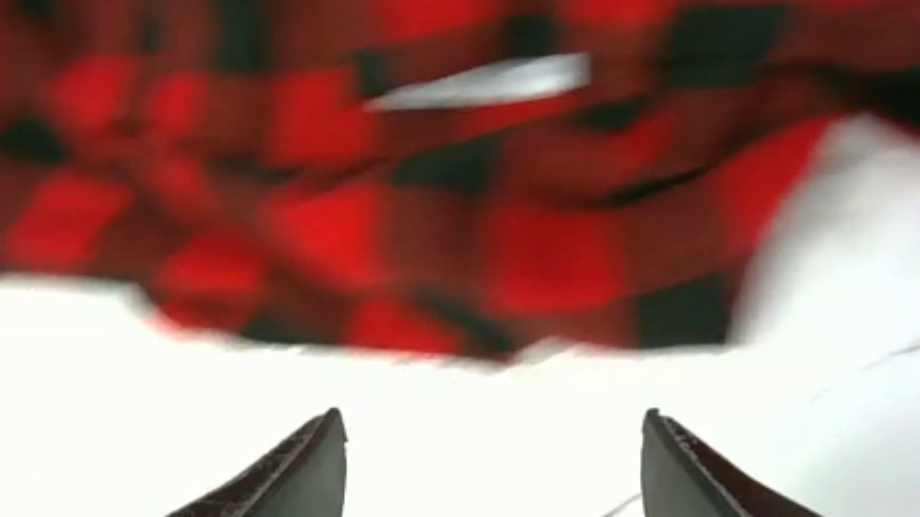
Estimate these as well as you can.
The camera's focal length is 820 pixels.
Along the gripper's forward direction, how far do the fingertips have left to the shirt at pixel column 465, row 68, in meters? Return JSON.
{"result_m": 0.171}

